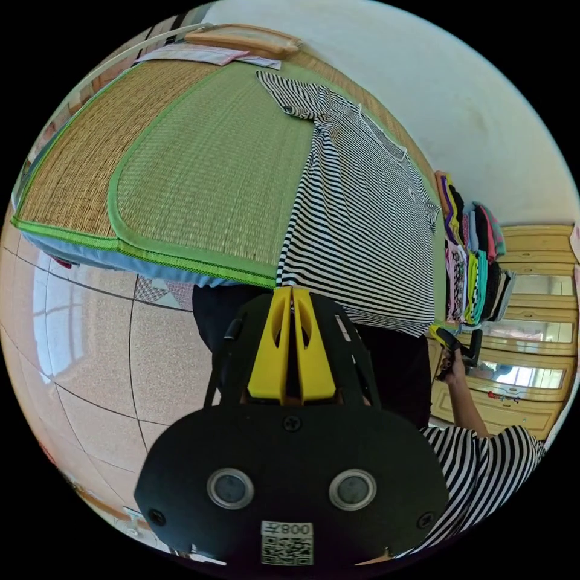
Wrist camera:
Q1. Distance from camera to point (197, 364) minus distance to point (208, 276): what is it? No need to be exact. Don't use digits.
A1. forty-six centimetres

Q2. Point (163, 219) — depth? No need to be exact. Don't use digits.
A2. fourteen centimetres

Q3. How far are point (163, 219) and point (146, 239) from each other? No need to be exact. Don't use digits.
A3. three centimetres

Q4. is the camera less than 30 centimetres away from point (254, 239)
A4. yes

